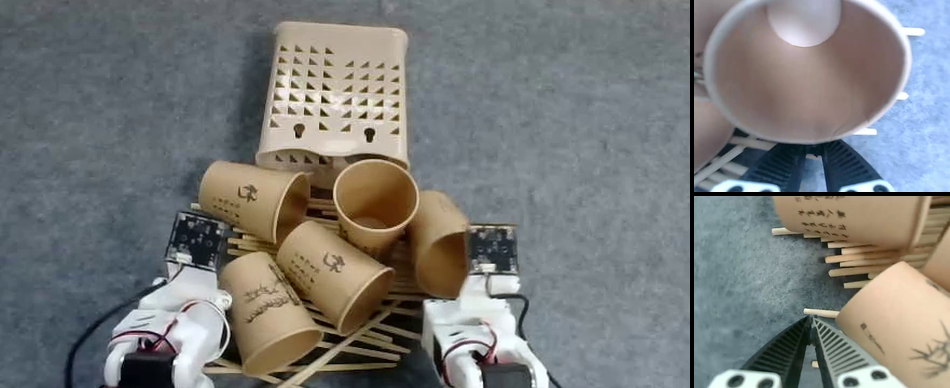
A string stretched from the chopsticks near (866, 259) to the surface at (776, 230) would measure 8.1 centimetres.
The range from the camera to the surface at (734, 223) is 17.0 centimetres.
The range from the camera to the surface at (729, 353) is 14.8 centimetres.
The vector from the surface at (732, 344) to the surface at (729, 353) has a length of 0.7 centimetres.
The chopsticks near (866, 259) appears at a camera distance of 14.5 centimetres.
